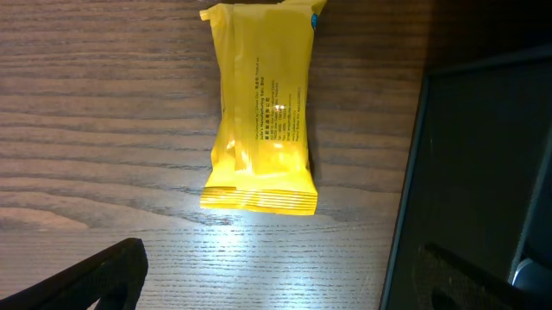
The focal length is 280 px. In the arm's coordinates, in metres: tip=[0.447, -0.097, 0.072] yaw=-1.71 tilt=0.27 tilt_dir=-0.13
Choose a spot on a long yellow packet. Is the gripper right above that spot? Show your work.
Long yellow packet: pixel (260, 181)
Where the gripper would land: (276, 196)
Error right in the picture ≈ -0.009 m
Error up in the picture ≈ 0.010 m
Picture right, in the arm's axes = (cos(yaw), sin(yaw)) = (cos(-1.71), sin(-1.71)) = (-0.139, -0.990)
Picture up, in the arm's axes = (-sin(yaw), cos(yaw)) = (0.990, -0.139)
Move = error right · picture right + error up · picture up = -0.009 · (-0.139, -0.990) + 0.010 · (0.990, -0.139) = (0.011, 0.008) m
New position = tip + move = (0.447, -0.097) + (0.011, 0.008) = (0.458, -0.089) m
Length of the move = √(0.011² + 0.008²) = 0.014 m
Lined up (within 0.02 m)? 0.014 < 0.02, so yes
